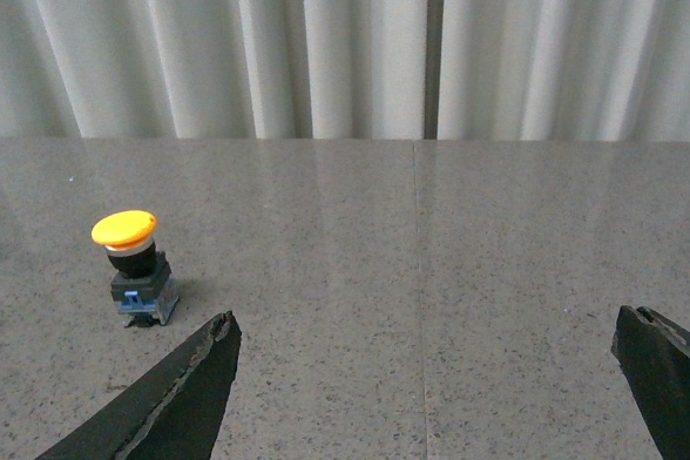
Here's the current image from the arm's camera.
What advance is still needed to bring the fingertips level with the yellow cap near 123,230?
(A) 365 mm
(B) 174 mm
=> (B)
The gripper needs to line up with the yellow cap near 123,230; what side-to-side move does that take?
(A) 168 mm left
(B) 168 mm right
=> (A)
